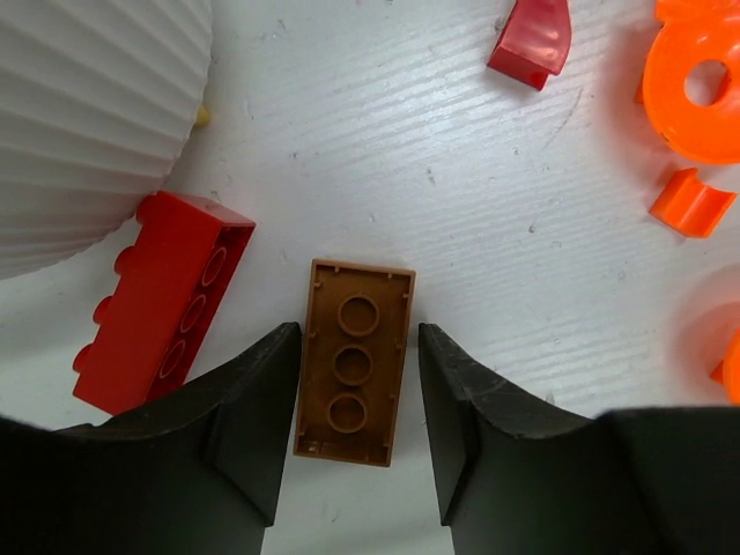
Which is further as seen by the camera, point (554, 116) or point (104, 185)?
point (554, 116)

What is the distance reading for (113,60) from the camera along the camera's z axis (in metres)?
0.082

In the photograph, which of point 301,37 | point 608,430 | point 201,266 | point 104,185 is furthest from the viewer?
point 301,37

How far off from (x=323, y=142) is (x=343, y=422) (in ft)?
0.299

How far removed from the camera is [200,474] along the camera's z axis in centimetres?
6.9

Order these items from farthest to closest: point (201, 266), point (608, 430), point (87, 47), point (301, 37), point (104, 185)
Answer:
1. point (301, 37)
2. point (201, 266)
3. point (104, 185)
4. point (87, 47)
5. point (608, 430)

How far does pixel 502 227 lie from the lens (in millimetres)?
147

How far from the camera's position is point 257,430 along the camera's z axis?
100mm

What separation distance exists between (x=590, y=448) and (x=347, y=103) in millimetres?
130

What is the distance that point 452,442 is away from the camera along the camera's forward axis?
8.6 cm

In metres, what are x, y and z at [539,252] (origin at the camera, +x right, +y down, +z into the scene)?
(0.054, -0.010, 0.147)

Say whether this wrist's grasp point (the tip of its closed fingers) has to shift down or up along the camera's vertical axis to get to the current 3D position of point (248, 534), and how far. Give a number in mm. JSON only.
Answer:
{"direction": "down", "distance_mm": 36}

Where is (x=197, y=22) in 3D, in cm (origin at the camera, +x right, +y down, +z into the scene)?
(-4.3, -6.4, 10.9)

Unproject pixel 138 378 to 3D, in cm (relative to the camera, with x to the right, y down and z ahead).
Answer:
(-6.6, 2.6, 12.6)

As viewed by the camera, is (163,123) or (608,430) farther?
(163,123)

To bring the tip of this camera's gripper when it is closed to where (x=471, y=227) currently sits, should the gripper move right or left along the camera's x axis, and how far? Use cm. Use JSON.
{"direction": "right", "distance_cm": 3.8}

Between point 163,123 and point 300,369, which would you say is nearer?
point 163,123

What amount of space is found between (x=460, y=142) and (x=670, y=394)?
11.0 cm

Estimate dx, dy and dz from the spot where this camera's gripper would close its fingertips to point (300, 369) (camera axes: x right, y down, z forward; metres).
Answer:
(-0.018, 0.012, 0.001)

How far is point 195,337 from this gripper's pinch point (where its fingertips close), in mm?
53

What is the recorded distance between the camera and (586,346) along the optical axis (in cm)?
15.0

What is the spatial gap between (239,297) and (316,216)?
0.038 metres

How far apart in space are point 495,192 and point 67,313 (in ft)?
0.493

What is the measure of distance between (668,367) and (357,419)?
0.105m

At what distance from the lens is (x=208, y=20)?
118 millimetres

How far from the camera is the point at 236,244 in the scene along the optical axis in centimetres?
14.4

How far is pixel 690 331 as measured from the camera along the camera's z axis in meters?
0.148
